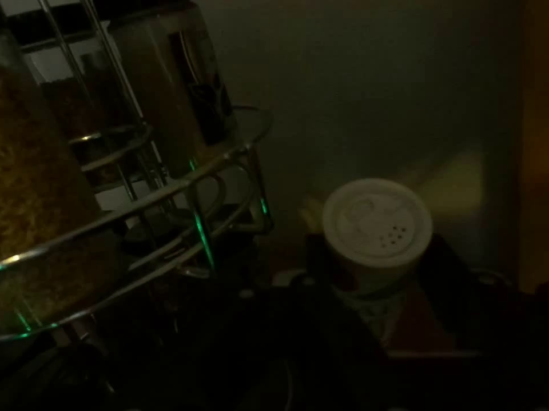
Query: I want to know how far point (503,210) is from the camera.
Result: Approx. 28 centimeters.
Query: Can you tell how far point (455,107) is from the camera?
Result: Approx. 27 centimeters.
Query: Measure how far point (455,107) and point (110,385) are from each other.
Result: Approx. 25 centimeters.
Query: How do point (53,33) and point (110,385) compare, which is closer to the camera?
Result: Point (110,385).
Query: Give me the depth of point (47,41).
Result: Approx. 20 centimeters.
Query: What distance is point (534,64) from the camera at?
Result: Approx. 15 centimeters.
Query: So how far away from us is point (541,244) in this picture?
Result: Approx. 17 centimeters.
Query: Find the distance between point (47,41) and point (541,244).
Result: Approx. 24 centimeters.
